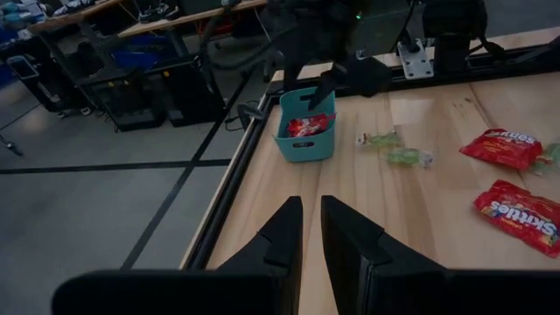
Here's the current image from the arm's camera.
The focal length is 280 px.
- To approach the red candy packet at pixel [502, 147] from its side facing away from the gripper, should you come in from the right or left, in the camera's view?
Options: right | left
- right
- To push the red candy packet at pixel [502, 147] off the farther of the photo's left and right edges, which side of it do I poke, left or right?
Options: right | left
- right
